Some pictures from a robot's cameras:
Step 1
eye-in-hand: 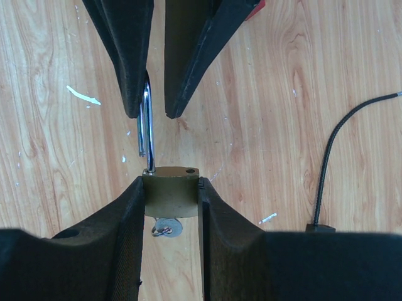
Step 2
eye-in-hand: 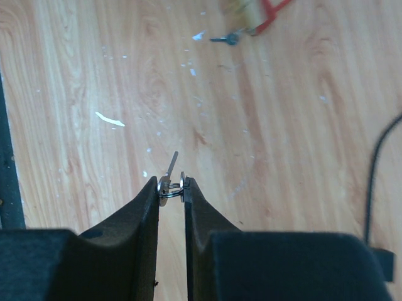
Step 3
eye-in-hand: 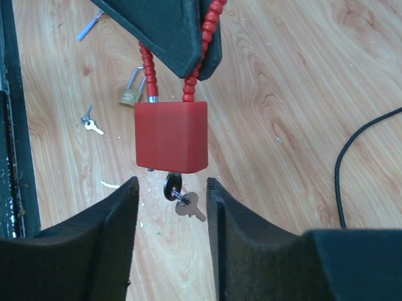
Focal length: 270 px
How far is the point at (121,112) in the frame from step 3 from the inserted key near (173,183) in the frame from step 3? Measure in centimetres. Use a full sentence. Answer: The distance of the point at (121,112) in the frame from step 3 from the inserted key near (173,183) in the frame from step 3 is about 31.0 cm.
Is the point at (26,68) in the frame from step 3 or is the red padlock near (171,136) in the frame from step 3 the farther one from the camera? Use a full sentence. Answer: Between the point at (26,68) in the frame from step 3 and the red padlock near (171,136) in the frame from step 3, the more distant from the lens is the point at (26,68) in the frame from step 3.
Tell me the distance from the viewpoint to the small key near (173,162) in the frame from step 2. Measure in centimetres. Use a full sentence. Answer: The picture puts the small key near (173,162) in the frame from step 2 at a depth of 29.5 cm.
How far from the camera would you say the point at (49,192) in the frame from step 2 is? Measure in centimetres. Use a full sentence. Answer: The point at (49,192) in the frame from step 2 appears at a camera distance of 28.3 cm.
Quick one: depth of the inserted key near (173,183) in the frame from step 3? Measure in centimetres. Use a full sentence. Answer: Measured from the camera, the inserted key near (173,183) in the frame from step 3 is 13.5 cm away.
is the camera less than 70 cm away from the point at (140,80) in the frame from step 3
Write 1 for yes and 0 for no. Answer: 1
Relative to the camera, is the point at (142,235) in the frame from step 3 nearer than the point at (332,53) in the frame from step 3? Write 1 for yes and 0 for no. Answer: 1
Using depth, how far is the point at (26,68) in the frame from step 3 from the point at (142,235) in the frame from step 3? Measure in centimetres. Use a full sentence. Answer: The distance from the point at (26,68) in the frame from step 3 to the point at (142,235) in the frame from step 3 is 36.7 cm.
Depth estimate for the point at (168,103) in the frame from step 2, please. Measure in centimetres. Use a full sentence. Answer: The depth of the point at (168,103) in the frame from step 2 is 30.0 cm.
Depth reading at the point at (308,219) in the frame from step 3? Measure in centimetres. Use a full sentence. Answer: The distance from the camera to the point at (308,219) in the frame from step 3 is 34.1 cm.
